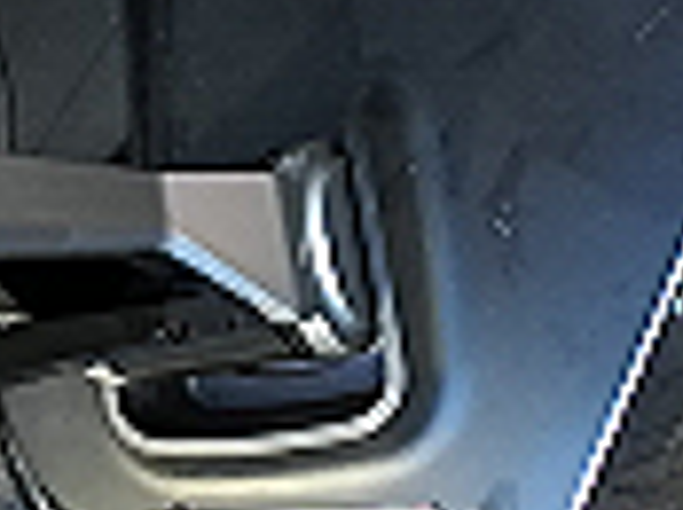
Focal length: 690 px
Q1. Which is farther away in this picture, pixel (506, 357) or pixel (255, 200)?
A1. Pixel (506, 357)

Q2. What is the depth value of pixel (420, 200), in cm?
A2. 42.2 centimetres

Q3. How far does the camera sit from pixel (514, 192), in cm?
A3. 39.9 centimetres

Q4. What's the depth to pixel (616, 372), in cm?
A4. 36.8 centimetres

